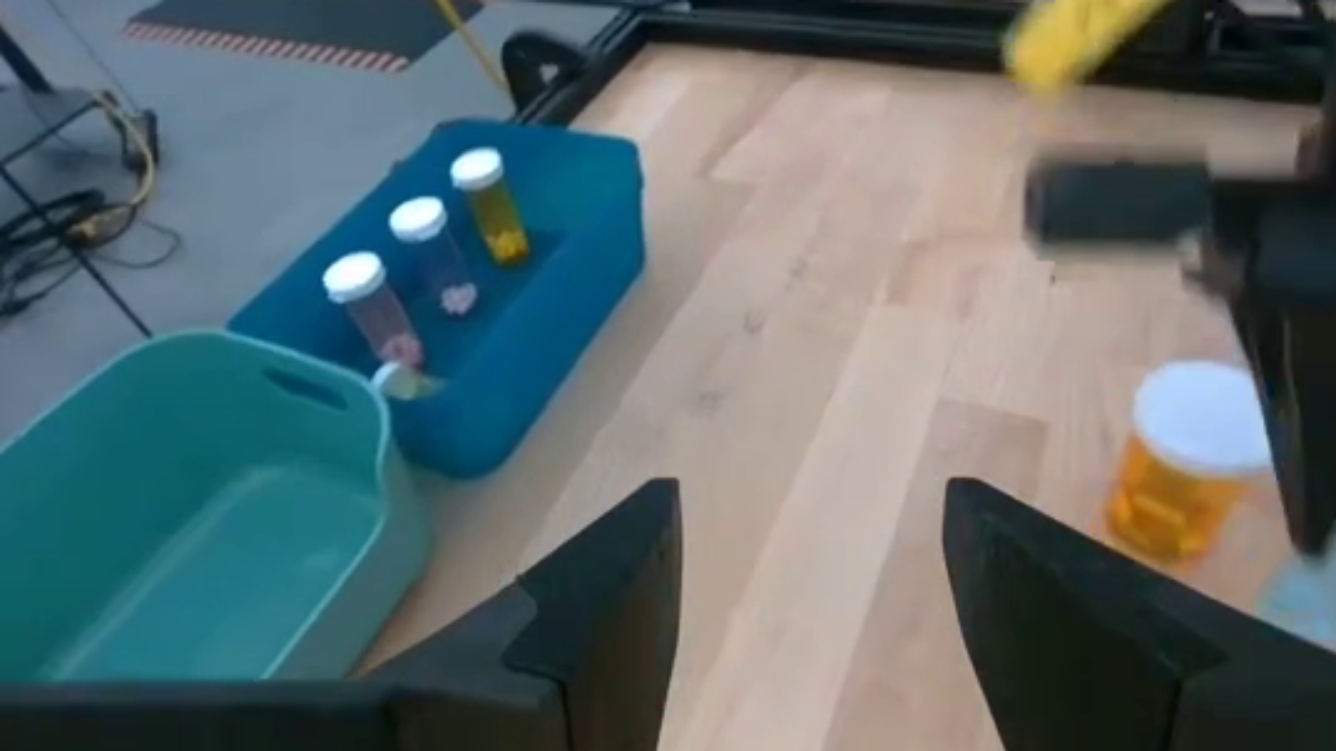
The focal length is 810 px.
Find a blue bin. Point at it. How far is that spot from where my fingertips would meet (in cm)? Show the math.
Where the fingertips would meet: at (817, 518), depth ~ 11.0 cm
Blue bin: at (501, 349), depth ~ 33.7 cm
Ahead = object depth - fingertip depth = 33.7 - 11.0 = 22.7 cm
Right of the fingertips ~ -11.1 cm
Down from the fingertips ~ -3.1 cm
Straight-line distance = sqrt(ahead**2 + right**2 + down**2) = sqrt(22.7**2 + (-11.1)**2 + (-3.1)**2) = 25.5 cm
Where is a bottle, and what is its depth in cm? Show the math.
Pixel: (419, 222)
Edges: (409, 202), (464, 311)
Size in pixels = sqrt((464 - 409)**2 + (311 - 202)**2) = 122 px
Real size ~ 6.4 cm
Distance from the camera = focal length * real size / size in pixels = 810 * 6.4 / 122 = 42.5 cm
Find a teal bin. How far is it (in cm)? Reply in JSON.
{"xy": [185, 535], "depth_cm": 35.0}
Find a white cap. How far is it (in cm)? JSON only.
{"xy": [1197, 404], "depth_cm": 26.4}
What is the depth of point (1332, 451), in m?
0.19
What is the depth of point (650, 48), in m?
0.61
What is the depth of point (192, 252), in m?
1.99
